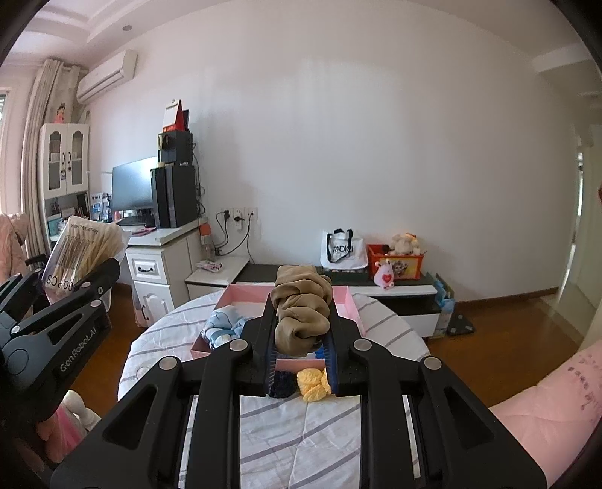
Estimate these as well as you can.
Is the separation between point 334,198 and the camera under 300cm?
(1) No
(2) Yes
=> 2
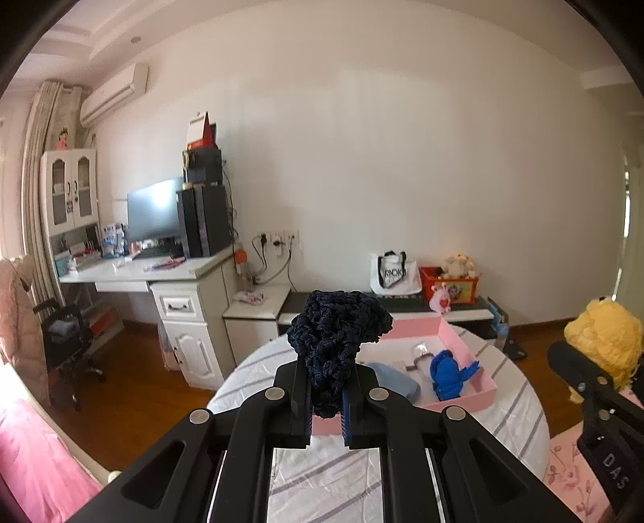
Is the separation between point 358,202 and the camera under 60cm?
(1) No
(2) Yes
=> 1
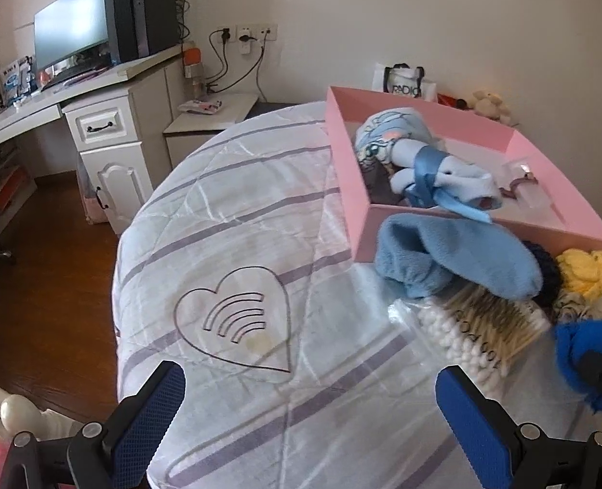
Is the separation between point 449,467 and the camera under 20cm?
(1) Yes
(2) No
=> 1
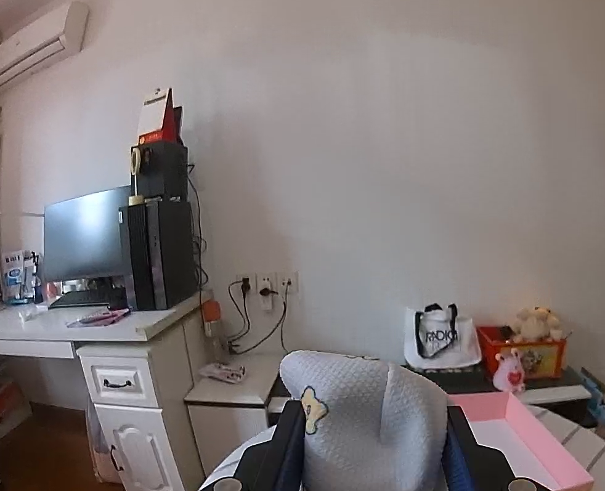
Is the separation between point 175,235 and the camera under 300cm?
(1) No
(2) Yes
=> 2
